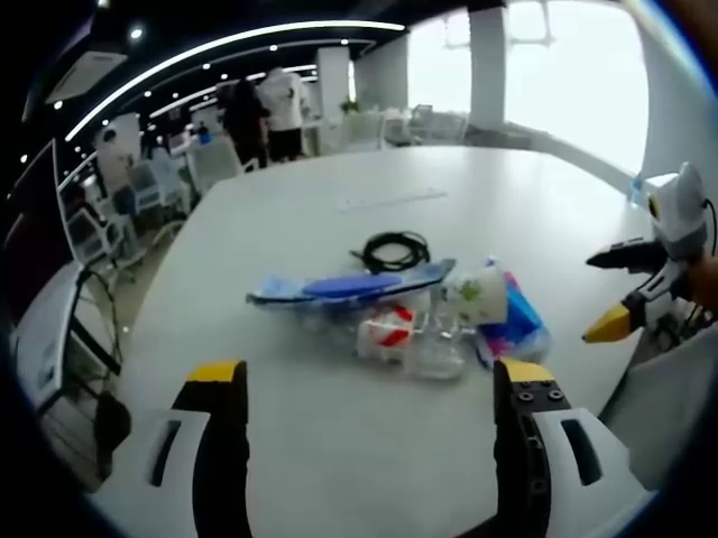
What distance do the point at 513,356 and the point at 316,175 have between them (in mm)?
756

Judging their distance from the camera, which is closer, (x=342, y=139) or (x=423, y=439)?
(x=423, y=439)

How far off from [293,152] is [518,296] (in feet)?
8.54

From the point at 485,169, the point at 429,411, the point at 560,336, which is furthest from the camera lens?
the point at 485,169

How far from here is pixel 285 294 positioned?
23.0 cm

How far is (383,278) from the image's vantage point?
255mm

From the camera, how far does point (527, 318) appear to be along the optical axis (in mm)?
216

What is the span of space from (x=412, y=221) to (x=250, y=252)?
1.060 feet

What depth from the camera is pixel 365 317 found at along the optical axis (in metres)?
0.22

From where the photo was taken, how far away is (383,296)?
0.744ft

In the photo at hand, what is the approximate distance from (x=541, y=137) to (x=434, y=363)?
2.67 metres

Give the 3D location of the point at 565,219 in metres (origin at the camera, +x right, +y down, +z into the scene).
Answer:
(0.559, -0.124, 0.493)

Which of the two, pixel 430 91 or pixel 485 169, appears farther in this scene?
pixel 430 91

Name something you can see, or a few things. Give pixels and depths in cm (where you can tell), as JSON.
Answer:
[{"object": "blue tissue pack", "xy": [518, 324], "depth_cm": 22.6}, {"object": "flat blue packet", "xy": [352, 285], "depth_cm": 25.0}, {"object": "thin pale strip", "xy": [393, 202], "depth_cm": 55.0}, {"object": "white table", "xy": [338, 213], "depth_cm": 51.3}, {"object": "red label", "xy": [406, 334], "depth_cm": 20.5}, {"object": "coiled black cable", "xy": [397, 251]}]

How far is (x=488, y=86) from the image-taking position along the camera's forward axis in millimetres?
2040

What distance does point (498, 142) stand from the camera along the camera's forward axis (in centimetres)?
193.2

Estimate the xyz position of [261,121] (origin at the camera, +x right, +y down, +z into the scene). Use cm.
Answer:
(-109.6, -146.0, 196.6)

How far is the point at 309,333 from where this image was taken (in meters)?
0.27
